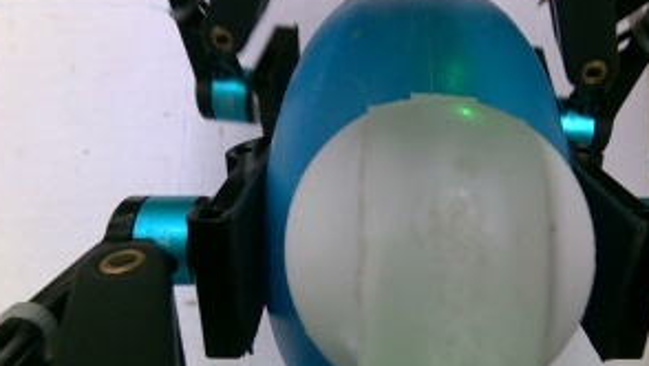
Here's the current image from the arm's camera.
How far off is pixel (619, 87) from whoever took this picture? A rough figure will do.
Pixel (619, 87) appears at a camera distance of 11 cm.
Quick one: the white cap at (438, 248) nearer the lens than pixel (564, 360)?
Yes
the depth at pixel (118, 177)? A rough figure will do.
The estimated depth of pixel (118, 177) from the camera is 33 cm.
